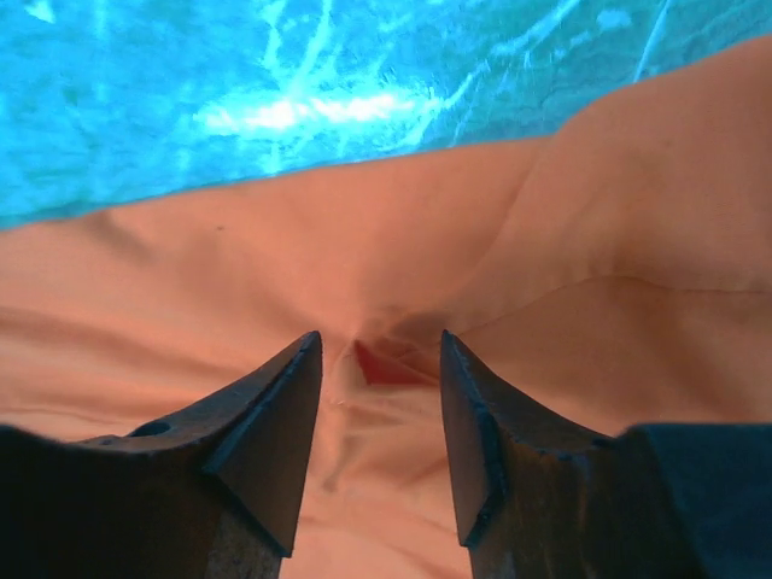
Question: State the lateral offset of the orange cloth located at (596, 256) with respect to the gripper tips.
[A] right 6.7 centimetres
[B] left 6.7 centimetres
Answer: [A] right 6.7 centimetres

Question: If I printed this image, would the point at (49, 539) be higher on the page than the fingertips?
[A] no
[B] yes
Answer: [A] no

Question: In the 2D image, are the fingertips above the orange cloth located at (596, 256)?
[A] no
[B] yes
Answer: [A] no

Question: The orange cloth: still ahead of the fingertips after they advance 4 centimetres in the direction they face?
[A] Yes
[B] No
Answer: [B] No

